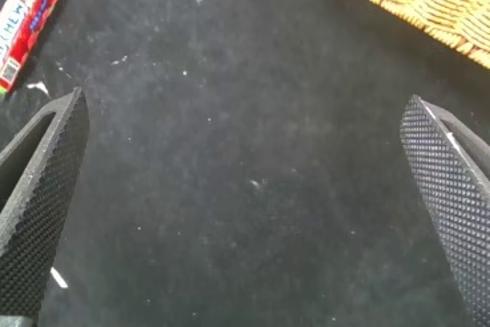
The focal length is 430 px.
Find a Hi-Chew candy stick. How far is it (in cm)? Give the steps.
Location: (7, 45)
Endpoints: (5, 5), (43, 26)
Span in the image = sqrt((43 - 5)**2 + (26 - 5)**2) = 43 px
True span ~ 3.1 cm
Depth = focal length * true span / span in the image = 430 * 3.1 / 43 = 31.0 cm
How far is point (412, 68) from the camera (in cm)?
26.5
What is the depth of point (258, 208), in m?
0.256
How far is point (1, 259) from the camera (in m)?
0.074
